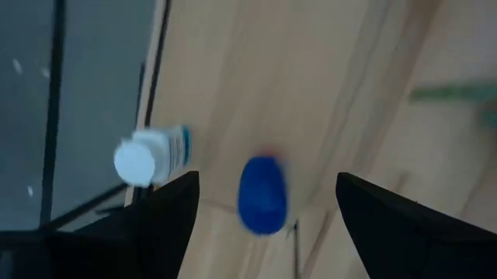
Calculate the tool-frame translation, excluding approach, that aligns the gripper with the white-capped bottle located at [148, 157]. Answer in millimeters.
Aligning the claw with the white-capped bottle located at [148, 157] in the gripper's frame takes 95 mm left and 29 mm down.

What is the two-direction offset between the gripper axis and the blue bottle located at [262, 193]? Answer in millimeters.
To center the blue bottle located at [262, 193] on the tool axis, the gripper moves 1 mm left and 46 mm down.

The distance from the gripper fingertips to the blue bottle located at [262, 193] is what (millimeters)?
Around 83 mm to the blue bottle located at [262, 193].

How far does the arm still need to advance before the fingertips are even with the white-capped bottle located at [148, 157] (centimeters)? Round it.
About 10 cm.

